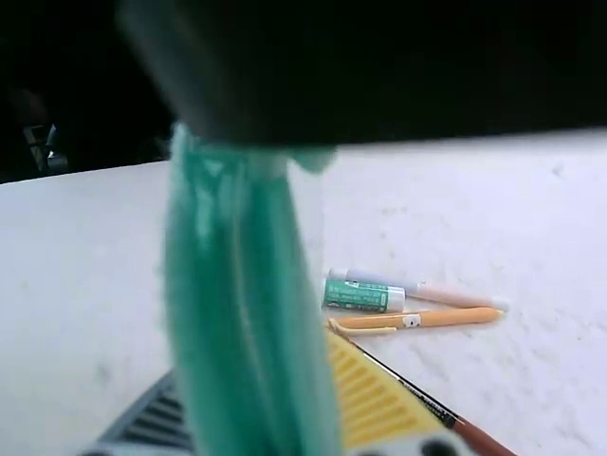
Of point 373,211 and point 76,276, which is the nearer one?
point 76,276

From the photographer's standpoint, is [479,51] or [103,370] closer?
[479,51]

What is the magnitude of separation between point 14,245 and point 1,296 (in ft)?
0.195

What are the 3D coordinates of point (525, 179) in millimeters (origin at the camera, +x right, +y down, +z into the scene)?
(245, -56, 474)

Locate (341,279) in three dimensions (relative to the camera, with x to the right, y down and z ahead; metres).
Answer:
(0.031, 0.040, 0.347)

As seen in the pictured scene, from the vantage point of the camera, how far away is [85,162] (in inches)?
27.47

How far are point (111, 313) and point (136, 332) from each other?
0.027 metres

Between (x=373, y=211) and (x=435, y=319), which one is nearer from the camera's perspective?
(x=435, y=319)

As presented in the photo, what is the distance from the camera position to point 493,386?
281mm

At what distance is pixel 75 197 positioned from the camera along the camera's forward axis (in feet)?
1.387

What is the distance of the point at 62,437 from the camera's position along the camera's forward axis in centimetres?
24.7

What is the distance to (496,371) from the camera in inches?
11.38

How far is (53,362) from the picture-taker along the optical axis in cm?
28.5

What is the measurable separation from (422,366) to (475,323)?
0.061 metres

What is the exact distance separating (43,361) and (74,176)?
0.226m

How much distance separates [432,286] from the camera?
0.347 metres

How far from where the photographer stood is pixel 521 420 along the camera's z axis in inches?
10.37

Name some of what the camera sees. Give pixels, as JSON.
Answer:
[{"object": "mint green pouch", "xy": [242, 324]}]
